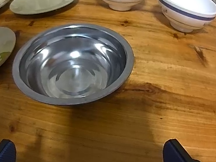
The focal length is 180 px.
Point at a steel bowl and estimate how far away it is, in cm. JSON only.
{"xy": [73, 63], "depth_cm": 22.6}
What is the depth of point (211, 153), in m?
0.145
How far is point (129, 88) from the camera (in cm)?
20.4
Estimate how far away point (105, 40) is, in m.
0.213
